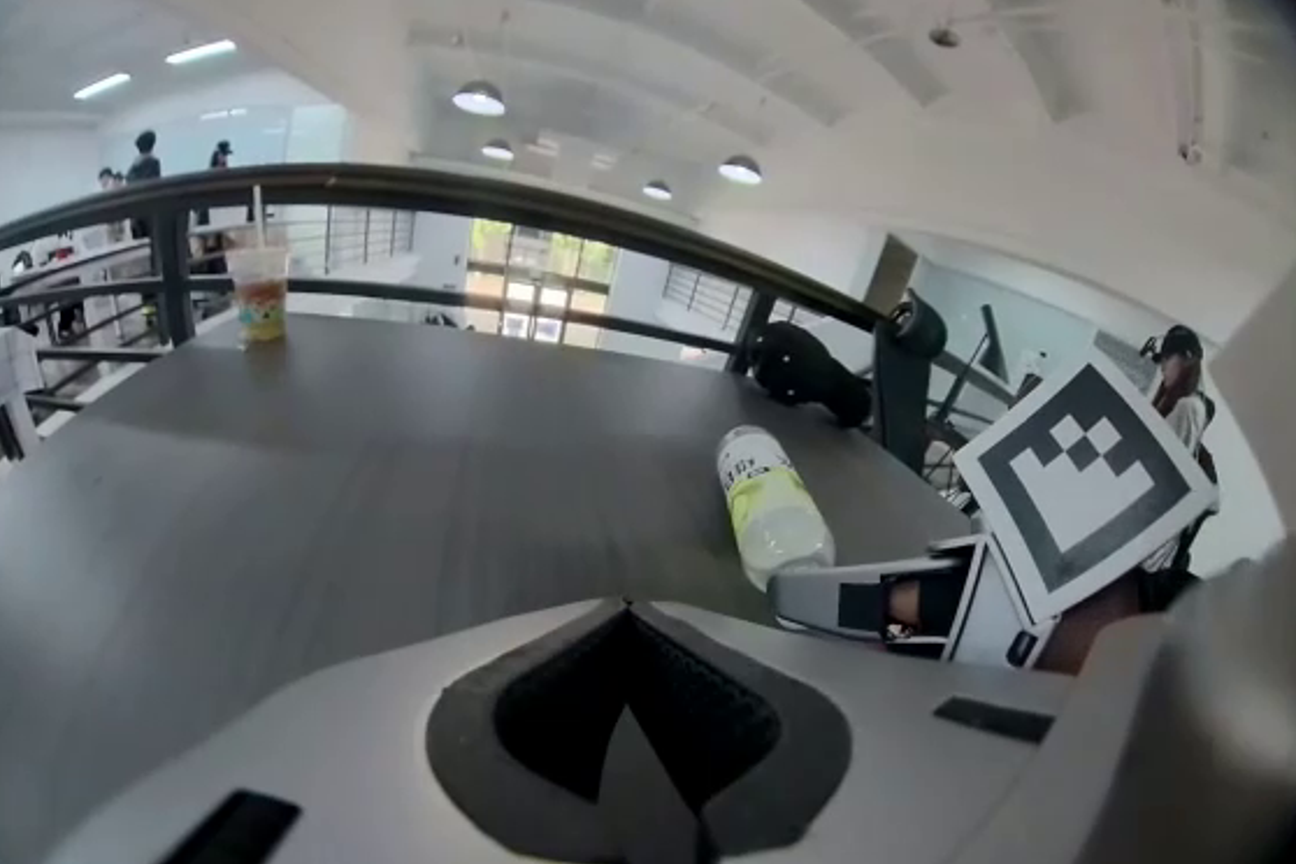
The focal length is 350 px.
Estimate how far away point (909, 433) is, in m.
0.904
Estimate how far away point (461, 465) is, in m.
0.269
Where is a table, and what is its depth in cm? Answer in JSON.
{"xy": [337, 516], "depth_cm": 18.5}
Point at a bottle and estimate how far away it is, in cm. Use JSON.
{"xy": [769, 505], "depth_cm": 23.5}
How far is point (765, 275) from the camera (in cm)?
79.8
